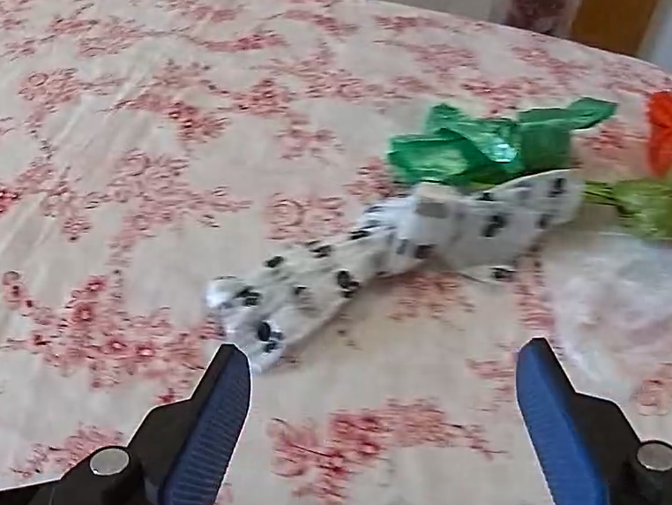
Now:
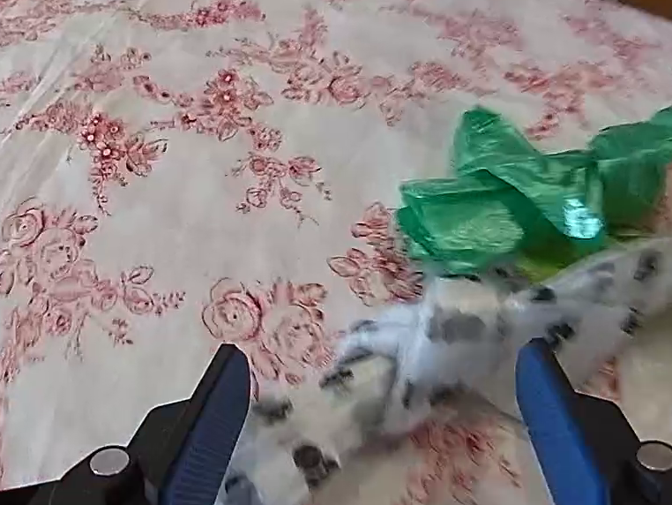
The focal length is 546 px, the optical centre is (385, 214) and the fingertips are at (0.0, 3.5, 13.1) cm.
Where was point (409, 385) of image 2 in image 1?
[402, 241]
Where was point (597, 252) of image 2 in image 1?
[520, 176]
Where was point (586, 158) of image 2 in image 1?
[511, 122]
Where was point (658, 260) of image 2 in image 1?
[564, 184]
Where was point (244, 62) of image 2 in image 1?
[278, 73]
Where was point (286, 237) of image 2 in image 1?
[315, 173]
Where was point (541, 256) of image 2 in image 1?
[484, 181]
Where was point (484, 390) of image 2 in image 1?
[446, 254]
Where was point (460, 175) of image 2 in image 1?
[429, 132]
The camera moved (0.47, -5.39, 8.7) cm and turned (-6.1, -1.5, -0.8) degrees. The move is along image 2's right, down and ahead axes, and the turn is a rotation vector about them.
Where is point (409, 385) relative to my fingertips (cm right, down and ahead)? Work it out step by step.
Match in image 1: (402, 241)
Lens distortion: small
With the camera's turn undone = (402, 241) rotated by (6.1, 1.5, 0.8) degrees = (416, 183)
Shift in y = 183 - 385 = -202 px
Pixels from centre = 183 - 214 = -31 px
Depth = (focal length · move down - pixels from centre · move ahead) / shift = (546 · (-5.39) - (-31) · 8.7) / (-202) = (-2942.94 - (-269.7)) / (-202) = -2673.24 / (-202) = 13.2 cm
Right of the camera ≈ 0.6 cm
Down from the camera ≈ 4.3 cm
Offset = (right, down, depth) - fingertips = (0.6, 4.3, 13.2) - (0.0, 3.5, 13.1) = (0.6, 0.8, 0.1) cm
Between the fingers? yes
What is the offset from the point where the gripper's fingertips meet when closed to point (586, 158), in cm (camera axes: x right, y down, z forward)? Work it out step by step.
Match in image 1: (511, 122)
Lens distortion: small
With the camera's turn undone = (511, 122) rotated by (6.1, 1.5, 0.8) degrees = (531, 62)
Shift in y = 62 - 158 = -96 px
Pixels from centre = 62 - 214 = -152 px
Depth = (focal length · move down - pixels from centre · move ahead) / shift = (546 · (-5.39) - (-152) · 8.7) / (-96) = (-2942.94 - (-1322.4)) / (-96) = -1620.54 / (-96) = 16.9 cm
Right of the camera ≈ 6.5 cm
Down from the camera ≈ -1.8 cm
Offset = (right, down, depth) - fingertips = (6.5, -1.8, 16.9) - (0.0, 3.5, 13.1) = (6.5, -5.3, 3.8) cm
Between the fingers? no
